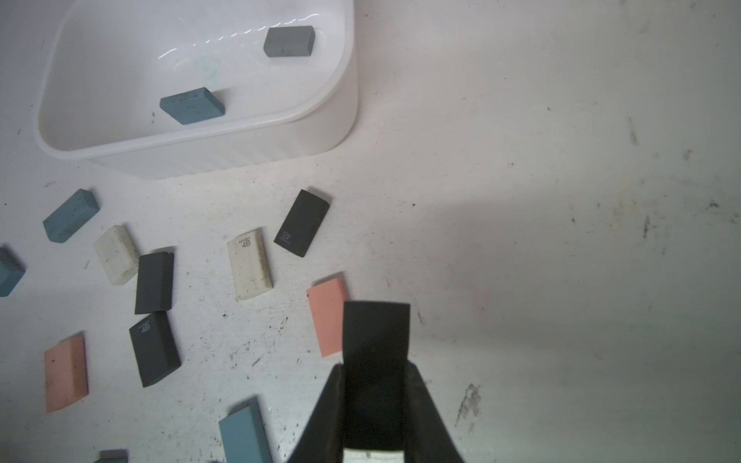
the black eraser at (310, 208) aperture needed:
26 mm.
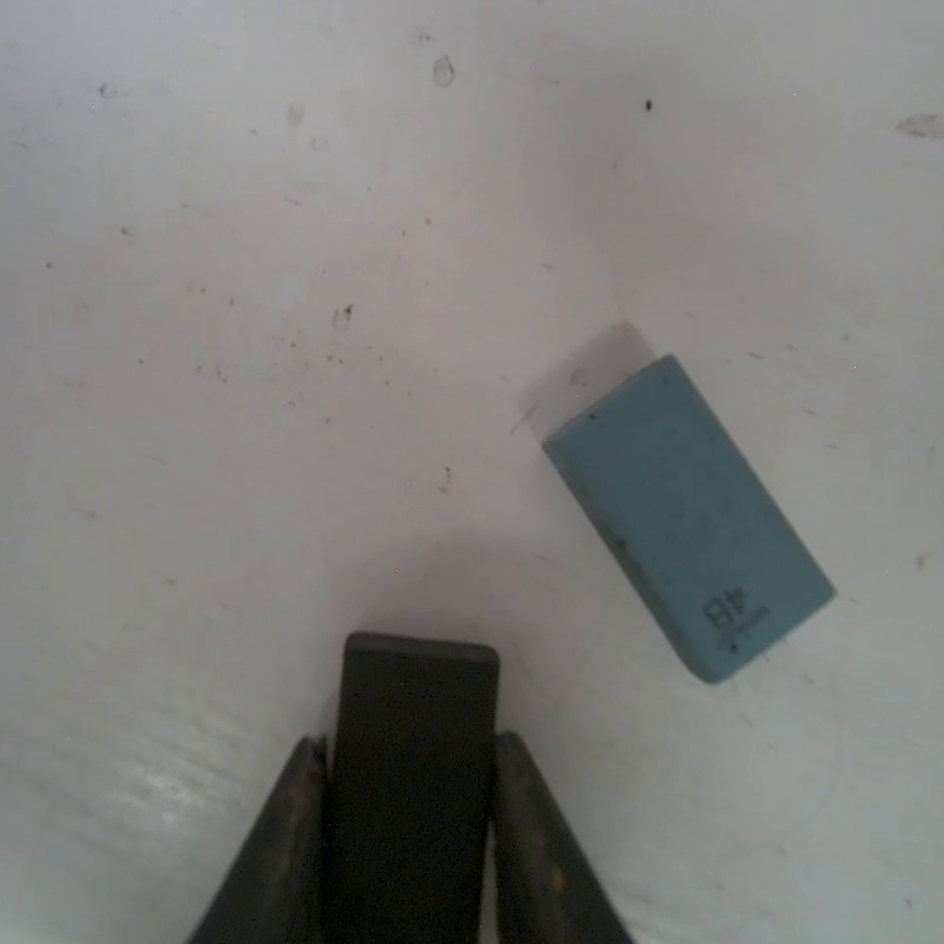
the blue eraser at (705, 545) aperture needed:
25 mm.
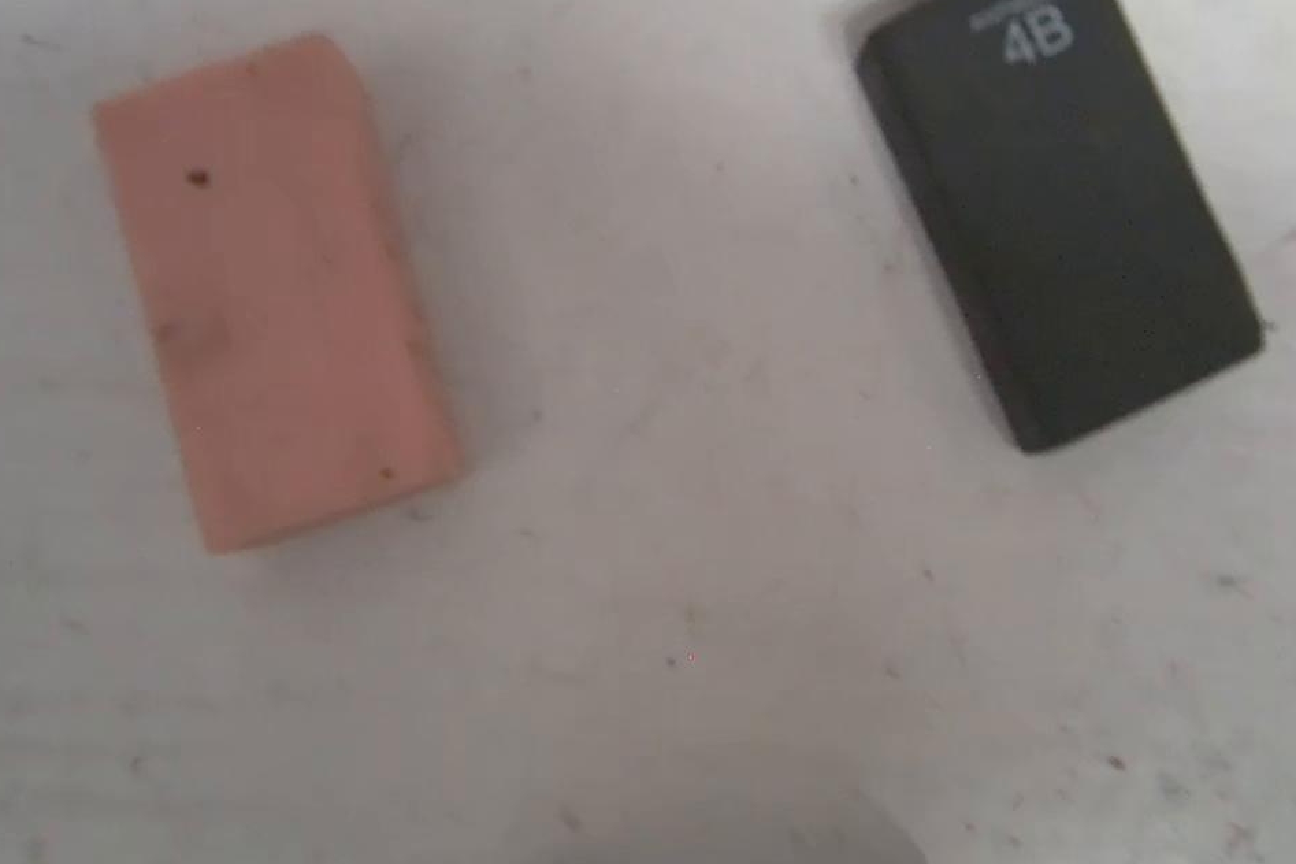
the pink eraser at (309, 411) aperture needed:
26 mm.
